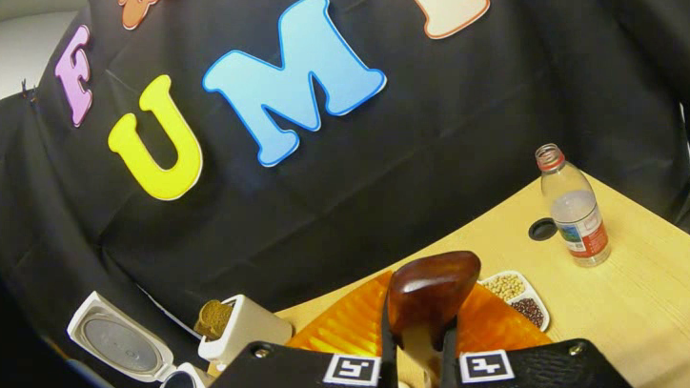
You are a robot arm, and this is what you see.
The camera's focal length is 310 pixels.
Query: How far is the plastic bottle near (576,209) from where the picture was taken in metres? Round it.
Result: 0.27 m
Query: Point (644,31) from the plastic bottle near (576,209), distance in metres? Round it.
Result: 0.46 m
Query: At what distance from the camera does point (177,140) appear in metres? Round it.
Result: 0.71 m
Query: Depth order question: does point (407,323) come after point (173,50) going away from the camera? Answer yes or no.
Result: no
Query: Let me know how far beyond point (330,352) point (251,260) sits along the viewing direction. Report lengths in metres. Round it.
Result: 0.74 m
Query: What distance is point (404,182) from the camera at in metres? Round it.
Result: 0.67 m
